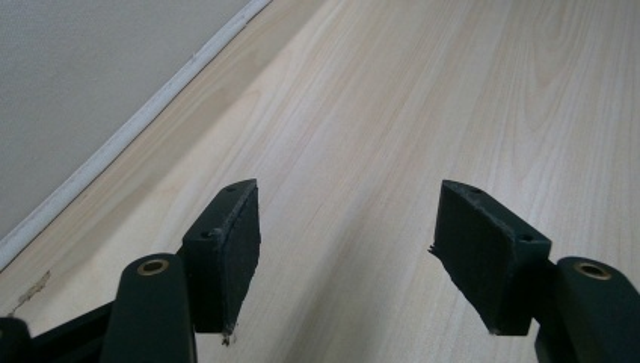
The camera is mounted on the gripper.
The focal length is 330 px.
I want to know how far point <215, 313> is from point <70, 102>. (in cm)
Straight line: 14.9 centimetres.
what depth is point <473, 47> at
(in cm)
Somewhere near 23.9 centimetres.
Where along the depth axis is point <215, 313>, counting from the camera in cm?
It's roughly 6.9 centimetres from the lens.
What depth does the camera see point <70, 102> at in cm?
Estimated at 15.8 centimetres.
the depth at point <501, 29> in cm?
The depth is 24.8 centimetres.
For point <118, 206> and point <49, 68>, which is farther from the camera?
Point <118, 206> is further.
Tell me the distance from the viewpoint to point <204, 43>. (in cm)
Close to 21.9 centimetres.
